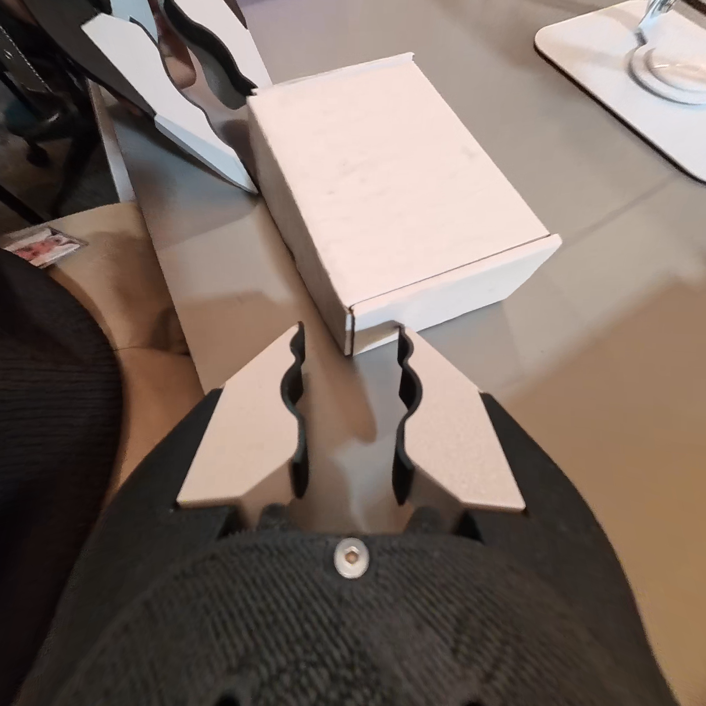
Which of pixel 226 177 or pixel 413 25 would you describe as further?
pixel 413 25

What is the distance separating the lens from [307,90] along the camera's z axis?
16.9 cm

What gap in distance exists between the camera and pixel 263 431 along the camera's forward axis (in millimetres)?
78

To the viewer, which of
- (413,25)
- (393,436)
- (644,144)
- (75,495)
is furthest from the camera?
(413,25)

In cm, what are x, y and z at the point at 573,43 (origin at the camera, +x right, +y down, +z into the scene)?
(20.8, -29.2, 28.0)

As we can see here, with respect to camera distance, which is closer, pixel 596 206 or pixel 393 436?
pixel 393 436

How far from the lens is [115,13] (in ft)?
0.526

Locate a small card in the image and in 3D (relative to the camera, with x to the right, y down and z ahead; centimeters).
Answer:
(42, 244), at (-30.3, -10.6, 28.9)

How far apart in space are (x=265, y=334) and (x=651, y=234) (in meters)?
0.273

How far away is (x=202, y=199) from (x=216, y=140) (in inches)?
1.66

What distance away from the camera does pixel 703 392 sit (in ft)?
0.553

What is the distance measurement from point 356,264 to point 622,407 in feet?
0.549

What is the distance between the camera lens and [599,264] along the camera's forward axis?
19.8 cm

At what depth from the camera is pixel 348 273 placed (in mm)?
129

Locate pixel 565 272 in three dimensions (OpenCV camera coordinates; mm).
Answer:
(140, -53, 195)

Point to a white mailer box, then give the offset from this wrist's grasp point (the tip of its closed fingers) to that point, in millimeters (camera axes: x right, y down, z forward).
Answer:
(382, 191), offset (14, -65, -8)

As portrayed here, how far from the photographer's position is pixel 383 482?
0.149m

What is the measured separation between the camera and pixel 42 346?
0.197 m

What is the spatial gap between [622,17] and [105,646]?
548mm
